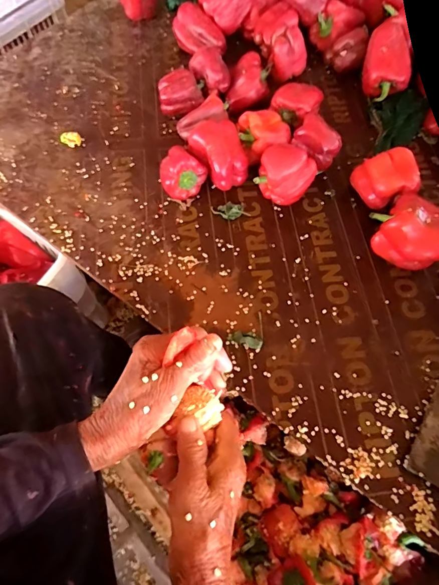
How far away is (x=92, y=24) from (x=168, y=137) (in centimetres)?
33.4

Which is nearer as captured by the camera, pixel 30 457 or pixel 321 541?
pixel 30 457

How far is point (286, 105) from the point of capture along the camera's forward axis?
559mm

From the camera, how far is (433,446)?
15.70 inches

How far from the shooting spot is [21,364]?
35.3 cm

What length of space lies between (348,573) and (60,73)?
2.840 ft

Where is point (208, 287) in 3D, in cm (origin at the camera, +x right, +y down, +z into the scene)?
(-1.5, -0.7, 50.0)

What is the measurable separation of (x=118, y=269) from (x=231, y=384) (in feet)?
0.720

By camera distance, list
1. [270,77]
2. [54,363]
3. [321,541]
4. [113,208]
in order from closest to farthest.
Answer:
[54,363], [321,541], [113,208], [270,77]

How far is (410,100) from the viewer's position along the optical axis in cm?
62.7

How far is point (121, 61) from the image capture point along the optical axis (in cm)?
69.2

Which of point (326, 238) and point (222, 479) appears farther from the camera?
point (326, 238)

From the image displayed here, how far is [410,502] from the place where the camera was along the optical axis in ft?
1.258

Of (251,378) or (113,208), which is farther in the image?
(113,208)

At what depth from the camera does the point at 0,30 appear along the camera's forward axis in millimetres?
760

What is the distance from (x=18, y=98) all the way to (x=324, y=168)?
533 millimetres

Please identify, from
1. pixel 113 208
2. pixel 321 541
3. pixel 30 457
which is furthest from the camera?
pixel 113 208

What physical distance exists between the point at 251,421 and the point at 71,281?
34.7cm

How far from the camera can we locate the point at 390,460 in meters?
0.403

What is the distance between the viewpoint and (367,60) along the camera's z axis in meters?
0.599

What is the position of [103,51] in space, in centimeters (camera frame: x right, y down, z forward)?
(-22.1, -46.0, 70.9)

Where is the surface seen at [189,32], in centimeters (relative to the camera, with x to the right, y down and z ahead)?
(-5.2, -45.5, 65.0)

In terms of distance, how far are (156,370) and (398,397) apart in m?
0.311
